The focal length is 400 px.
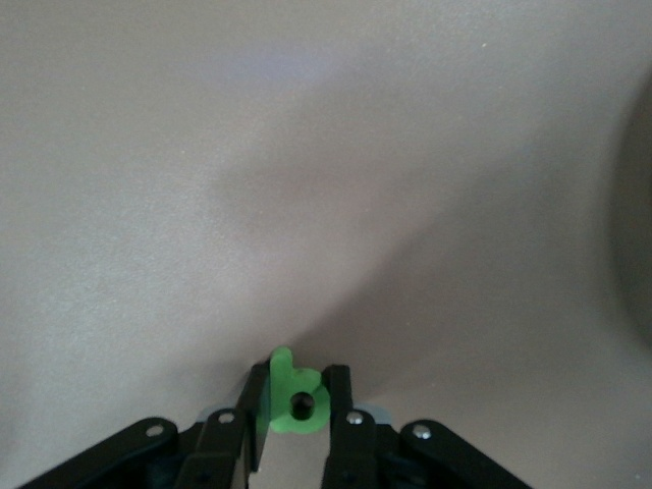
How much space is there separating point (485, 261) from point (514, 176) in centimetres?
3.5

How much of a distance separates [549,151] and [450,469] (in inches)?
4.86

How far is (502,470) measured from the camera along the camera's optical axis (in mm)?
95

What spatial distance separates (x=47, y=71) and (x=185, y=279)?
9.2 cm

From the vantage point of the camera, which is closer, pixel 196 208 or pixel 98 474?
pixel 98 474

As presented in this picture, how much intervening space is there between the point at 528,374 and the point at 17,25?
24.0cm

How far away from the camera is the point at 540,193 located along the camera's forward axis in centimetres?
15.6

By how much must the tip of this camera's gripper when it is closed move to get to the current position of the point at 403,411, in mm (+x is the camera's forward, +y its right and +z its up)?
(1, 42, -10)

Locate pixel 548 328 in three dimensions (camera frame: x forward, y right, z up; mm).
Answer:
(163, 92, -34)

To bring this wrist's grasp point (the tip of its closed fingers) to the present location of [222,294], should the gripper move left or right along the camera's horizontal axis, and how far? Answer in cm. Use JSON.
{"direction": "left", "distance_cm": 3.1}

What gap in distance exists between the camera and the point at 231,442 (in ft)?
0.349

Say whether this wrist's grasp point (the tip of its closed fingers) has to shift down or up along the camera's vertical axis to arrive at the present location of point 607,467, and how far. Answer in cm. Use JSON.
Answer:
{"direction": "down", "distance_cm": 3.7}

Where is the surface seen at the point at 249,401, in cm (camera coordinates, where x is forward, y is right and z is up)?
(12.9, -2.6, -5.1)

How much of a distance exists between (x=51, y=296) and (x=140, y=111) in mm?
81

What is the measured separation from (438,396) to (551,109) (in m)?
0.124

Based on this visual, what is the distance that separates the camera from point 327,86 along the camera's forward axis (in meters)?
0.149

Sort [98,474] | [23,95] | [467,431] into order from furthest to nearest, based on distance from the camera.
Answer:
[467,431] > [23,95] > [98,474]

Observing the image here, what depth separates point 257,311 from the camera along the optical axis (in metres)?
0.158

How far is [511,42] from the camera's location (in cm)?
14.9

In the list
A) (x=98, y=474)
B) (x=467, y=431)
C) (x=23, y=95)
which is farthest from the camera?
(x=467, y=431)

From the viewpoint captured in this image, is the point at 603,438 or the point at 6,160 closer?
the point at 6,160

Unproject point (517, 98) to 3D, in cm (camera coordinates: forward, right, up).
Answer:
(15.2, 7.3, 5.7)

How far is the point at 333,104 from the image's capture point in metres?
0.150

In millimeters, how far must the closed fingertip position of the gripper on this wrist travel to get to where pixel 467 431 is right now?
73

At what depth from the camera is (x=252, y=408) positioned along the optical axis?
12.6 cm

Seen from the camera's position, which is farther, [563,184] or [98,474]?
[563,184]

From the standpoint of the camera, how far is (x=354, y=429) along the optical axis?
0.113 meters
